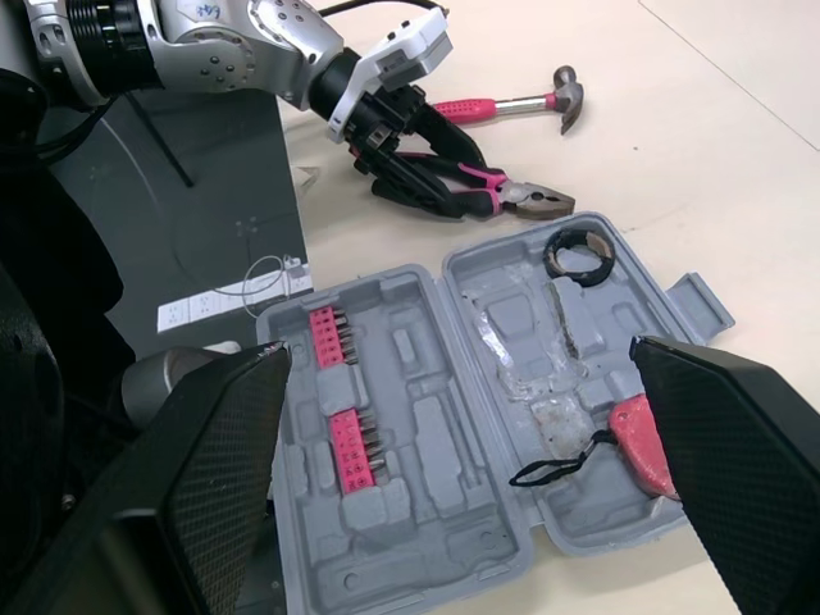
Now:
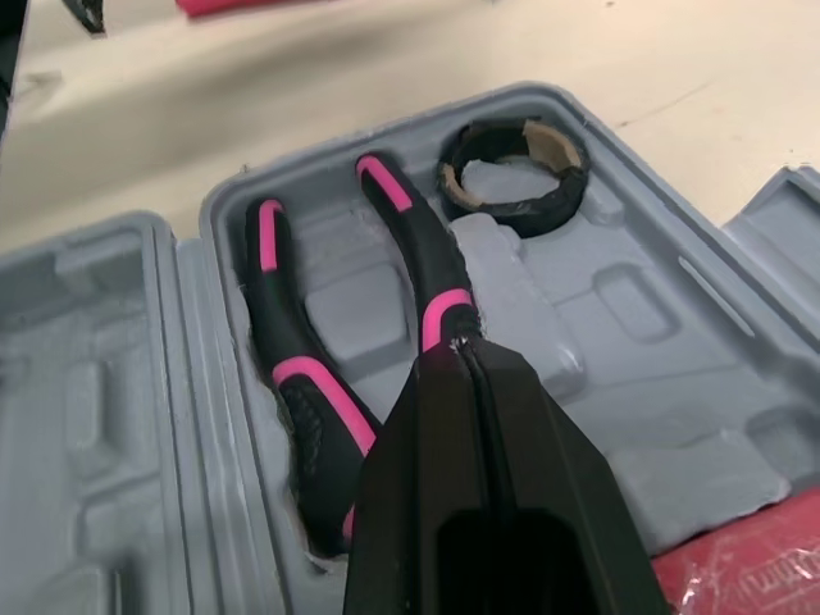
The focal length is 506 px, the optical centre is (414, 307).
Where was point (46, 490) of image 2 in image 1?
[395, 375]
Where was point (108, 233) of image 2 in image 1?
[398, 272]
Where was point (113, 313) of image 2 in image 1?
[402, 308]
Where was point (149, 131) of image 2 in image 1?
[383, 210]
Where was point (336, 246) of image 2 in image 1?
[498, 284]
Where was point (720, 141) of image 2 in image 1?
[679, 245]
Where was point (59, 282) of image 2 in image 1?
[379, 293]
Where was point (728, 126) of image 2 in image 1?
[684, 237]
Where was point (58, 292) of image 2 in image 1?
[372, 297]
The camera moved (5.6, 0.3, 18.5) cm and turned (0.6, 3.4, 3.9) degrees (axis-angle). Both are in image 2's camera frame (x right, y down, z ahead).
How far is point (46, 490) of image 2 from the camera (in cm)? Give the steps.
Same point in image 1: (395, 375)
Lens distortion: small
Without the rotation = (395, 375) rotated by (-0.6, -3.4, -3.9) degrees = (370, 383)
Shift in x = 370 - 46 = 324 px
Pixels from centre = 370 - 414 = -44 px
Depth = (focal length * move right - pixels from centre * move ahead) / shift = (506 * 5.6 - (-44) * 18.5) / 324 = (2833.6 - (-814)) / 324 = 3647.6 / 324 = 11.3 cm
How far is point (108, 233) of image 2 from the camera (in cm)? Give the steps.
Same point in image 1: (398, 272)
Lens distortion: small
Without the rotation = (398, 272) rotated by (-0.6, -3.4, -3.9) degrees = (366, 279)
Shift in x = 366 - 108 = 258 px
Pixels from centre = 366 - 414 = -48 px
Depth = (focal length * move right - pixels from centre * move ahead) / shift = (506 * 5.6 - (-48) * 18.5) / 258 = (2833.6 - (-888)) / 258 = 3721.6 / 258 = 14.4 cm
